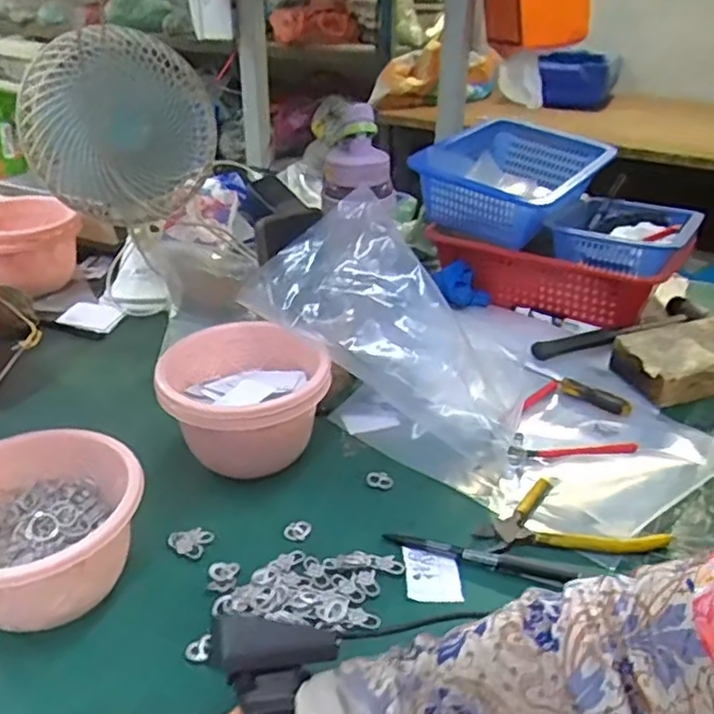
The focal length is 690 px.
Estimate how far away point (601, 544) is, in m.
0.548
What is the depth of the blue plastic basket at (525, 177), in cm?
93.9
